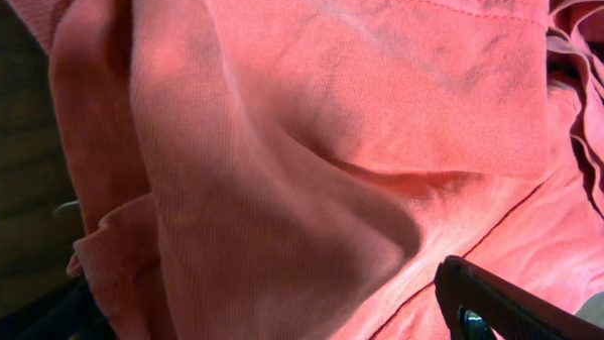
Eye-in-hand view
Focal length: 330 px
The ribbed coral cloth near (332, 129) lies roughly 5 cm from the fingertips.
